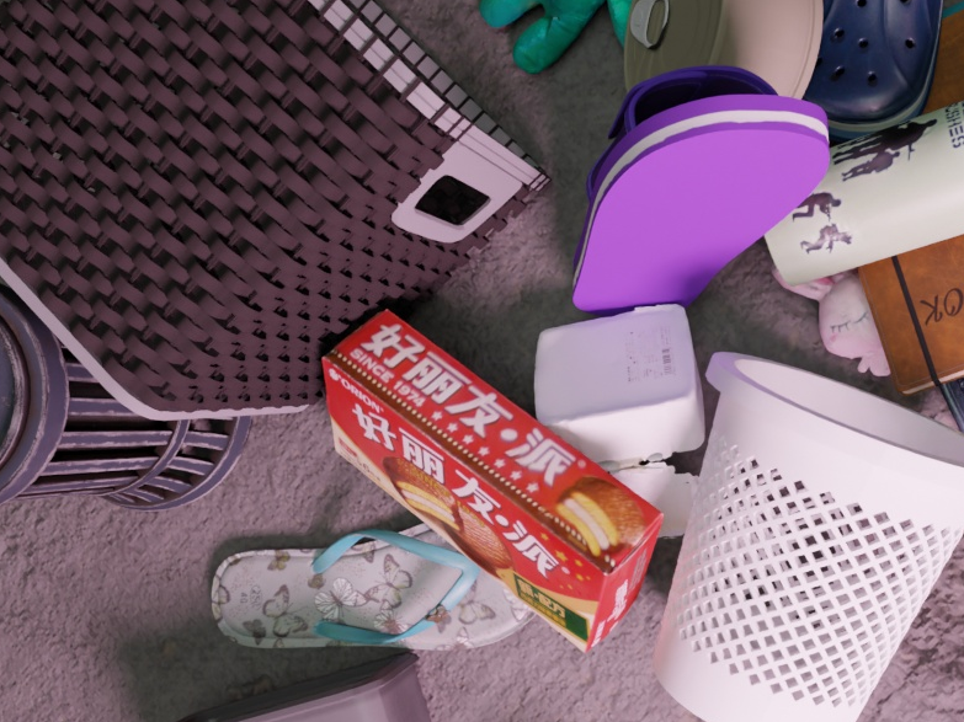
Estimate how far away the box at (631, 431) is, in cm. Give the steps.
Opposite edges: (662, 305), (662, 538)
Actual span: about 16.0 cm
Span in pixels = 538 - 305 = 233 px
Focal length: about 1130 px
Depth = focal length * actual span / span in pixels = 1130 * 16.0 / 233 = 77.6 cm
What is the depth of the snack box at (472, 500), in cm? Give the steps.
Opposite edges: (331, 351), (636, 597)
Actual span: about 25.6 cm
Span in pixels = sqrt((636 - 331)^2 + (597 - 351)^2) = 392 px
Depth = focal length * actual span / span in pixels = 1130 * 25.6 / 392 = 73.8 cm
